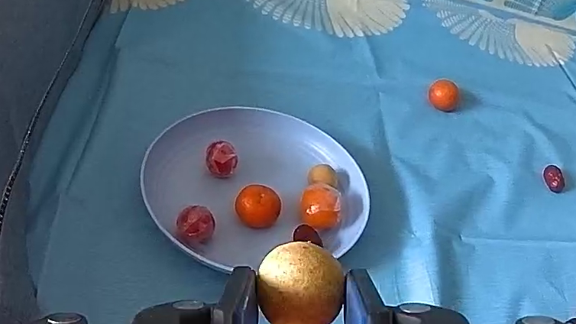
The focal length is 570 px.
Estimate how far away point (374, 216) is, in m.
0.520
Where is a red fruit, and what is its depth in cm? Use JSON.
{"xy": [220, 155], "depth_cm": 49.7}
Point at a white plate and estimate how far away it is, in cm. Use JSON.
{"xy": [275, 145], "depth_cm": 54.9}
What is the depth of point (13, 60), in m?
0.416
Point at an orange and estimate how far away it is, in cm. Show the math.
Pixel: (258, 207)
Endpoints: (234, 206), (280, 206)
Apparent span = 280 − 234 = 46 px
Actual span ≈ 3.9 cm
Depth = focal length × actual span / apparent span = 570 × 3.9 / 46 = 48.3 cm
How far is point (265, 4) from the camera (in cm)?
76.1
